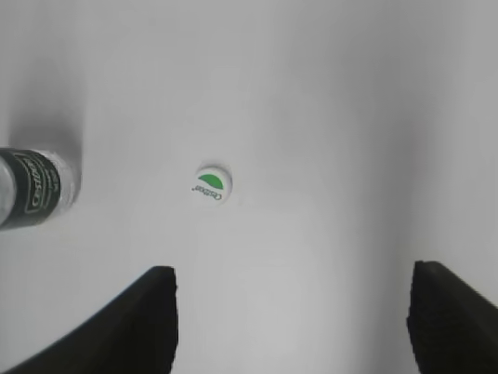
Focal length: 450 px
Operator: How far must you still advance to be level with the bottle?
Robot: 7.7 in
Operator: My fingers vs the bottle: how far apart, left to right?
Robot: left 6.7 in
